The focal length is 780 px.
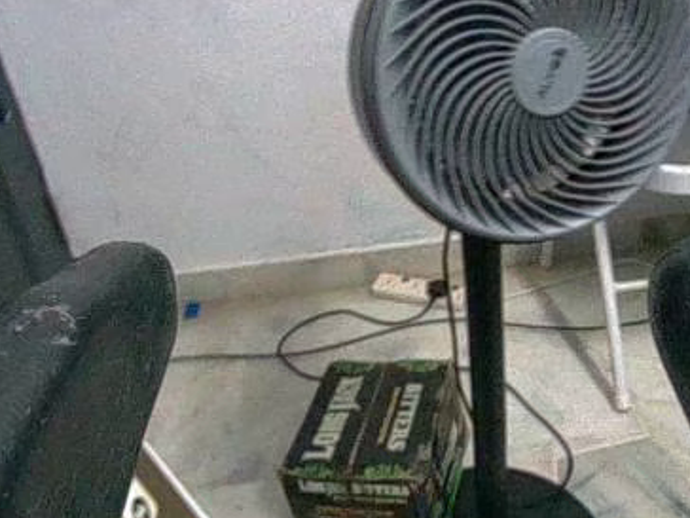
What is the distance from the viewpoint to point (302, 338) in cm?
133.7

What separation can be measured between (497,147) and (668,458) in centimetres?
68.2

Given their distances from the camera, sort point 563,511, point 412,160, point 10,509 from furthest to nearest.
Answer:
point 563,511 → point 412,160 → point 10,509

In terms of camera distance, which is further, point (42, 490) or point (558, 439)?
point (558, 439)

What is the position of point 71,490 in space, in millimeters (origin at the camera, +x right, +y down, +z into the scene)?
(-24, 21, 70)

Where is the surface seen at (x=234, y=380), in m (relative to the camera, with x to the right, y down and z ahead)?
(-0.180, 0.198, 1.270)

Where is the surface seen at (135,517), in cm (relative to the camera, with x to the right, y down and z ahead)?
(-8.1, 10.0, 30.5)

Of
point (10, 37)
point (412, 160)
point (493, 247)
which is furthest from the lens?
point (10, 37)

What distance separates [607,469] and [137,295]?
1.06 metres

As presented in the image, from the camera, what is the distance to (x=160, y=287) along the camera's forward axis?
9.7 cm

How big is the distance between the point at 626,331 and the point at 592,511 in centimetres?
36.6

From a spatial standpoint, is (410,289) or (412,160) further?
(410,289)

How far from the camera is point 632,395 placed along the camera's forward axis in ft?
3.73

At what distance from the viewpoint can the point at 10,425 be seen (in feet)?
0.20

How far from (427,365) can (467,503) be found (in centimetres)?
18.4

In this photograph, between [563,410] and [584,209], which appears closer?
[584,209]

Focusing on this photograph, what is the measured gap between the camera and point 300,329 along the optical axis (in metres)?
1.36

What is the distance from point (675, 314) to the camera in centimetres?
9.4

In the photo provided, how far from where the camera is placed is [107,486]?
3.19 inches

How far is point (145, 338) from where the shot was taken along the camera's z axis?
9.0cm

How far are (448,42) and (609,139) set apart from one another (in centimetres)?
14.9

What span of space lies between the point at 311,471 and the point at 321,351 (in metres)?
0.39

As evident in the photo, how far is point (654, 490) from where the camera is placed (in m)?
1.00
